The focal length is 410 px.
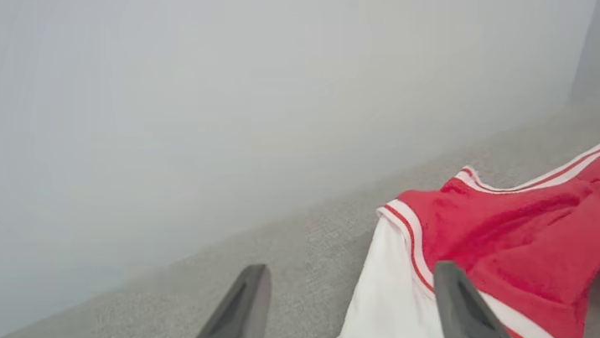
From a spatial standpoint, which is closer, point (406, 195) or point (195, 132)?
point (406, 195)

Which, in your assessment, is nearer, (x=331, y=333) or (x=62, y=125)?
(x=331, y=333)

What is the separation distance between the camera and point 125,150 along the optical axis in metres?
0.45

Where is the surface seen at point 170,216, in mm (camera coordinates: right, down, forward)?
(-149, 56, 498)

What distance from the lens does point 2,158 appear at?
40.8 cm

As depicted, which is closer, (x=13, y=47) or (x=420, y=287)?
(x=420, y=287)

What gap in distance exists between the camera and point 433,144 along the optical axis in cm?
59.3

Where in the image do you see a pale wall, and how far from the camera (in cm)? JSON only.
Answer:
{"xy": [73, 85], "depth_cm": 40.1}

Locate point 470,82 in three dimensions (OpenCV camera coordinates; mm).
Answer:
(238, -122, 565)

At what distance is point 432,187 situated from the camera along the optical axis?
343mm

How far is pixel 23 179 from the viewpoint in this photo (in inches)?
16.69

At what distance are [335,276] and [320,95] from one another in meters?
0.26

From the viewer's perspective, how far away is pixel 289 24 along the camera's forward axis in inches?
17.37

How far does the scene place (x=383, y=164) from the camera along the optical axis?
577 mm

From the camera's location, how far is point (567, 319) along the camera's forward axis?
0.20 m

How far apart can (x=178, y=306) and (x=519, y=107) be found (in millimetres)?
578

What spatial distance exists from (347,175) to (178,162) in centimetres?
21.7

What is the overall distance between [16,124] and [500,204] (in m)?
0.41
